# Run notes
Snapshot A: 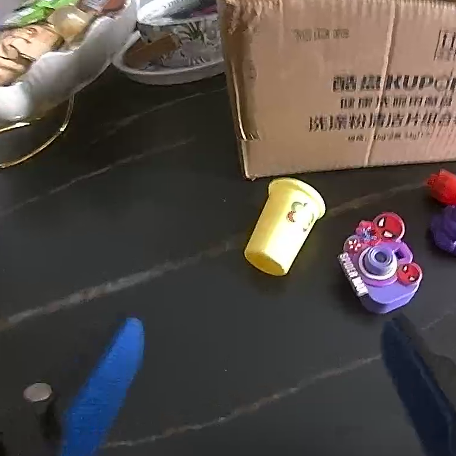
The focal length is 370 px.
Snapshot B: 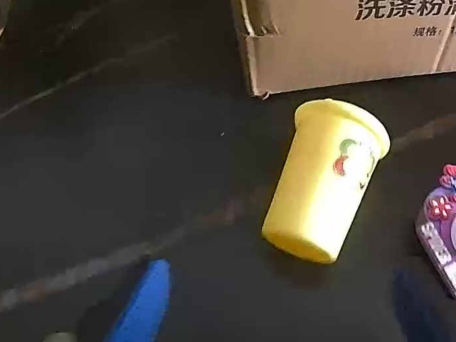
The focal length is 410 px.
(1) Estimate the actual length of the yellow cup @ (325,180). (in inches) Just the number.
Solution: 2.5
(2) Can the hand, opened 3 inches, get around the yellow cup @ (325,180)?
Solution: yes
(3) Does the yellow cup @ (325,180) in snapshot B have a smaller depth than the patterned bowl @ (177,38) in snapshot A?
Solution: yes
